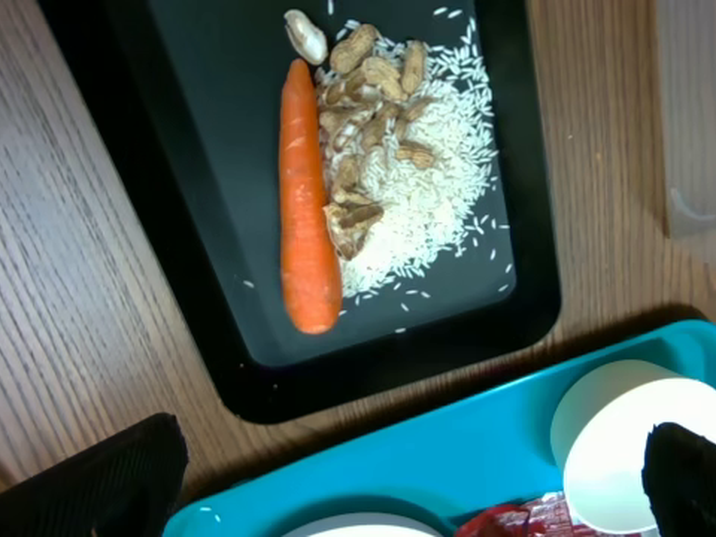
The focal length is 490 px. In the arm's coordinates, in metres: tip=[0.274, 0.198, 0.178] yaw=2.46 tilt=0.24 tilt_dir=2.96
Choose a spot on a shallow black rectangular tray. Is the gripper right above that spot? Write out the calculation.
Shallow black rectangular tray: pixel (178, 61)
Going straight down, the gripper lands at: (346, 232)
Gap right in the picture ≈ -0.074 m
Gap up in the picture ≈ 0.079 m
Picture right, in the arm's axes = (cos(yaw), sin(yaw)) = (cos(2.46), sin(2.46)) = (-0.777, 0.630)
Picture up, in the arm's axes = (-sin(yaw), cos(yaw)) = (-0.630, -0.777)
Move = gap right * picture right + gap up * picture up = -0.074 * (-0.777, 0.630) + 0.079 * (-0.630, -0.777) = (0.008, -0.108) m
Target = tip + move = (0.274, 0.198) + (0.008, -0.108) = (0.282, 0.090) m
Distance to move = sqrt(0.008^2 + (-0.108)^2) = 0.108 m
Lined up (within 0.02 m)? 0.108 >= 0.02, so no
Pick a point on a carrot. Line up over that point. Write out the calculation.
Carrot: pixel (311, 261)
Going straight down, the gripper lands at: (346, 232)
Gap right in the picture ≈ -0.018 m
Gap up in the picture ≈ -0.014 m
Picture right, in the arm's axes = (cos(yaw), sin(yaw)) = (cos(2.46), sin(2.46)) = (-0.777, 0.630)
Picture up, in the arm's axes = (-sin(yaw), cos(yaw)) = (-0.630, -0.777)
Move = gap right * picture right + gap up * picture up = -0.018 * (-0.777, 0.630) + (-0.014) * (-0.630, -0.777) = (0.023, 0.000) m
Target = tip + move = (0.274, 0.198) + (0.023, 0.000) = (0.297, 0.198) m
Distance to move = sqrt(0.023^2 + 0.000^2) = 0.023 m
Lined up to begin with (within 0.02 m)? 0.023 >= 0.02, so no
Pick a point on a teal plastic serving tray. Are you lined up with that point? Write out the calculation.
Teal plastic serving tray: pixel (460, 461)
Going straight down, the gripper lands at: (346, 232)
Gap right in the picture ≈ 0.075 m
Gap up in the picture ≈ -0.178 m
Picture right, in the arm's axes = (cos(yaw), sin(yaw)) = (cos(2.46), sin(2.46)) = (-0.777, 0.630)
Picture up, in the arm's axes = (-sin(yaw), cos(yaw)) = (-0.630, -0.777)
Move = gap right * picture right + gap up * picture up = 0.075 * (-0.777, 0.630) + (-0.178) * (-0.630, -0.777) = (0.054, 0.186) m
Target = tip + move = (0.274, 0.198) + (0.054, 0.186) = (0.328, 0.384) m
Distance to move = sqrt(0.054^2 + 0.186^2) = 0.194 m
Lined up (within 0.02 m)? 0.194 >= 0.02, so no
